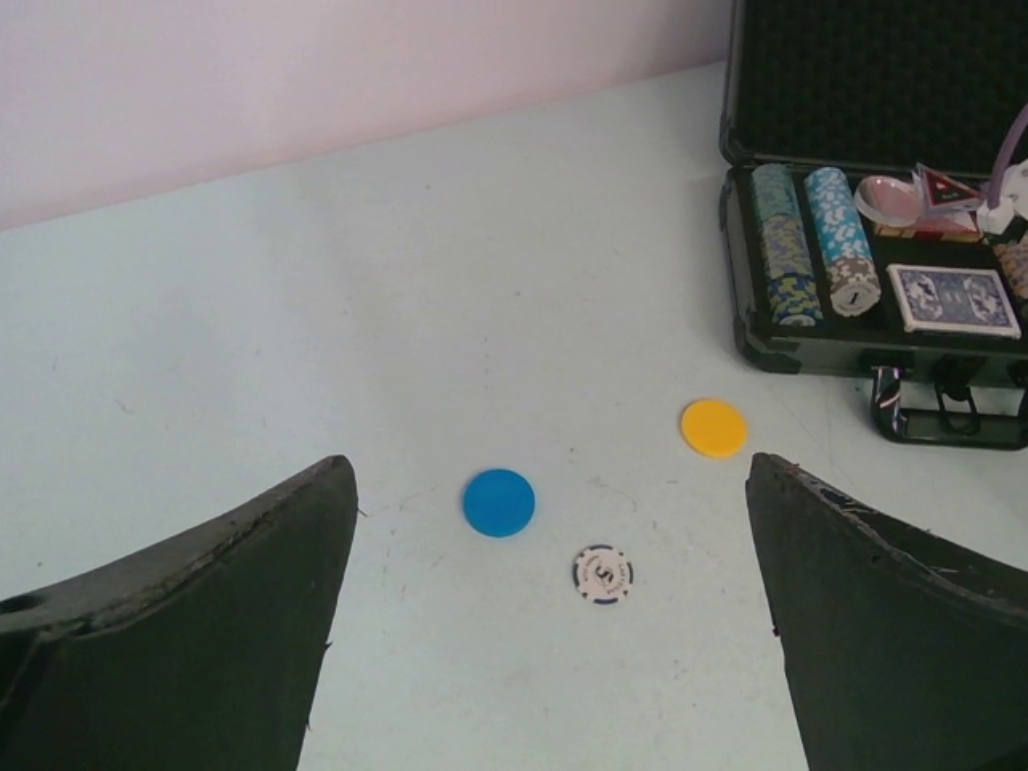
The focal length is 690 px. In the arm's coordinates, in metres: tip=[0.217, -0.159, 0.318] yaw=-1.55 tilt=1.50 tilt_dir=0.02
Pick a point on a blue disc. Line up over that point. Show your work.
Blue disc: at (500, 497)
Going straight down, the gripper lands at: (523, 726)
Gap right in the image ≈ -0.020 m
Gap up in the image ≈ 0.146 m
Image right, in the arm's axes = (cos(yaw), sin(yaw)) = (cos(-1.55), sin(-1.55)) = (0.021, -1.000)
Image up, in the arm's axes = (-sin(yaw), cos(yaw)) = (1.000, 0.021)
Move = gap right × image right + gap up × image up = -0.020 × (0.021, -1.000) + 0.146 × (1.000, 0.021) = (0.146, 0.023) m
New position = tip + move = (0.217, -0.159) + (0.146, 0.023) = (0.363, -0.136) m
Length of the move = √(0.146² + 0.023²) = 0.148 m
Lined up to begin with (within 0.02 m)? 0.148 ≥ 0.02, so no
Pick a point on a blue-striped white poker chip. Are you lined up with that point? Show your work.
Blue-striped white poker chip: at (603, 571)
Going straight down, the gripper lands at: (523, 726)
Gap right in the image ≈ 0.051 m
Gap up in the image ≈ 0.095 m
Image right, in the arm's axes = (cos(yaw), sin(yaw)) = (cos(-1.55), sin(-1.55)) = (0.021, -1.000)
Image up, in the arm's axes = (-sin(yaw), cos(yaw)) = (1.000, 0.021)
Move = gap right × image right + gap up × image up = 0.051 × (0.021, -1.000) + 0.095 × (1.000, 0.021) = (0.096, -0.049) m
New position = tip + move = (0.217, -0.159) + (0.096, -0.049) = (0.313, -0.208) m
Length of the move = √(0.096² + (-0.049)²) = 0.108 m
Lined up (within 0.02 m)? 0.108 ≥ 0.02, so no
